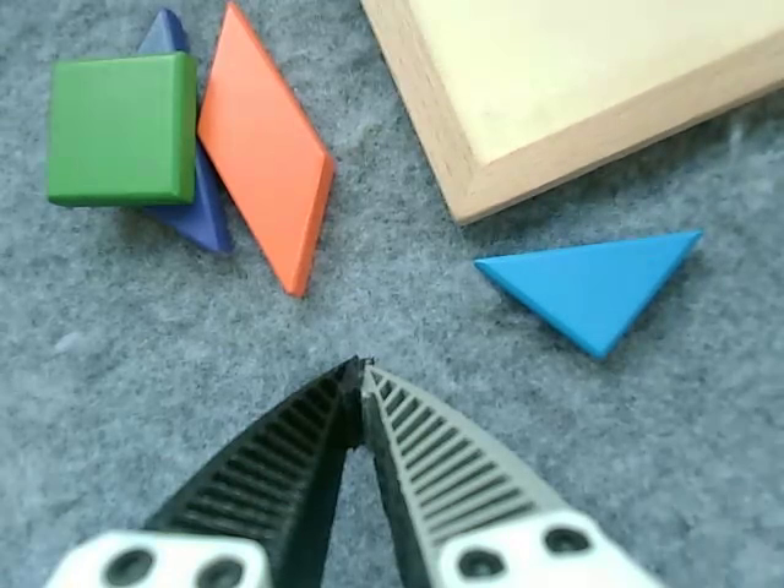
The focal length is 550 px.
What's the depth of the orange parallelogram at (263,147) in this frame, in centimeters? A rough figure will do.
Maybe 13 centimeters.
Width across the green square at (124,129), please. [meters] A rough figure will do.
Probably around 0.04 meters.
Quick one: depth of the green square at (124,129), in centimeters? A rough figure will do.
It's roughly 13 centimeters from the lens.
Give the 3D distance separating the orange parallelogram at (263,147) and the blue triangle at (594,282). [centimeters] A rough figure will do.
My estimate is 8 centimeters.
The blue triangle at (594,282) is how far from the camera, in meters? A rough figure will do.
Approximately 0.11 meters.
